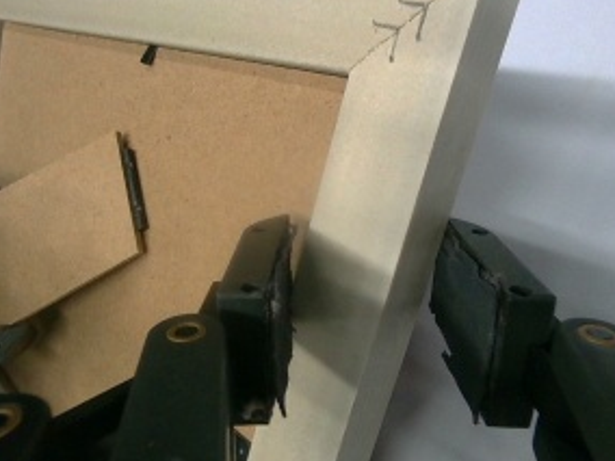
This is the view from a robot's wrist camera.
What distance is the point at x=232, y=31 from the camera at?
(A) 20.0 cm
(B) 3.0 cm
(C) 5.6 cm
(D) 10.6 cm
D
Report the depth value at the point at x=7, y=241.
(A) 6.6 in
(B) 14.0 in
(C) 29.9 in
A
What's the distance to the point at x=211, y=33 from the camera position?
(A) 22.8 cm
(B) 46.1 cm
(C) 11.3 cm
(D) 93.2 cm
C
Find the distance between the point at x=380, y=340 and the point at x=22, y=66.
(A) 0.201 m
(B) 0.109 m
A
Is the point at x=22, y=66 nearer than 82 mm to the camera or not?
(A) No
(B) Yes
A
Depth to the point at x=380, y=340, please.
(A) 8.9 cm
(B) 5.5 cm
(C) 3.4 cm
A
